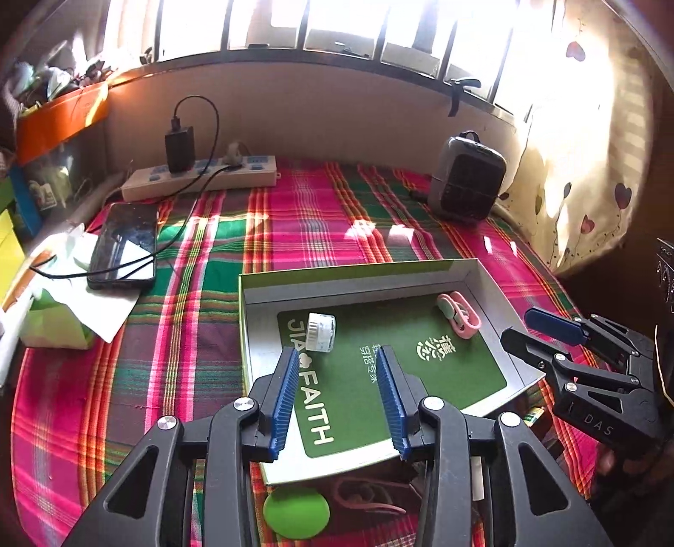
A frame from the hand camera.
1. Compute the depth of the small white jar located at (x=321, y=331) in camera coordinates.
Somewhere near 6.9 inches.
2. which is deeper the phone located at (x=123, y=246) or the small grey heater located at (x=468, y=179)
the small grey heater
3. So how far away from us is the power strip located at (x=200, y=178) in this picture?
That's 12.9 inches.
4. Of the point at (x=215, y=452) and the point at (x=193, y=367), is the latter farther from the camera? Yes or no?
yes
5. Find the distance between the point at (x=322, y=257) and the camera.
10.7 inches from the camera.
